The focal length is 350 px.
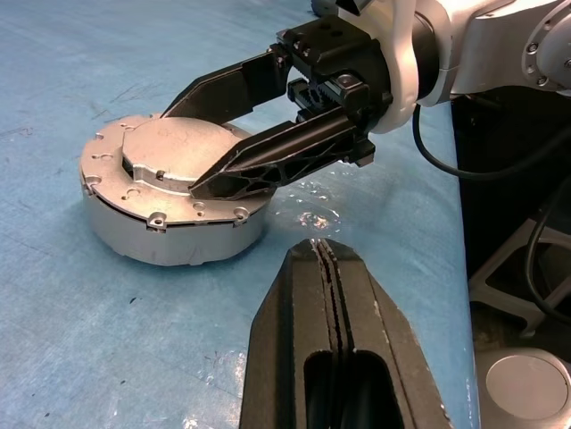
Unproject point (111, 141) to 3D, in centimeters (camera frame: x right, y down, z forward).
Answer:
(-8.3, -3.7, 16.8)

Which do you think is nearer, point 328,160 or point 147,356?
point 147,356

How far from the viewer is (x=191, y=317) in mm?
153

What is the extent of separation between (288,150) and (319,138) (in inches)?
0.57

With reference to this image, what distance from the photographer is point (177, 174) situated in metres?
0.149

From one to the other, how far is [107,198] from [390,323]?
12.2 centimetres

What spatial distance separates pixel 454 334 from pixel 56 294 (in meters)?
0.190

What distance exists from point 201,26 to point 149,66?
0.170 metres

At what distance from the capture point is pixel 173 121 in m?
0.176

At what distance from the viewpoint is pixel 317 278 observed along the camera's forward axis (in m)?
0.075

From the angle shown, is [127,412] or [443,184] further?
[443,184]

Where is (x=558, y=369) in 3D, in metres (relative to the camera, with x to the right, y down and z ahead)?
(0.204, 0.113, 0.260)

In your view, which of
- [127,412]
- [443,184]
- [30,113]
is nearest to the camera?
[127,412]

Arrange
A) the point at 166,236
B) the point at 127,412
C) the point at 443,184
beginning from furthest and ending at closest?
the point at 443,184 > the point at 166,236 > the point at 127,412

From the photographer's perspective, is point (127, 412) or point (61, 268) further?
point (61, 268)

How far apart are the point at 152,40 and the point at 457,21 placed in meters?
0.332

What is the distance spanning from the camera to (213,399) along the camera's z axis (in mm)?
131

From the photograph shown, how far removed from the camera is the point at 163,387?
0.130 metres

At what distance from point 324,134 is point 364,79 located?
31 mm

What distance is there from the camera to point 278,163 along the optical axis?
14.2 cm

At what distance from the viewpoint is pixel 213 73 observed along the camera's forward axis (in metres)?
0.183

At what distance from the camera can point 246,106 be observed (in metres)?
0.196

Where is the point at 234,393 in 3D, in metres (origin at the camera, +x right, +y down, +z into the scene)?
(-0.020, 0.067, 0.134)
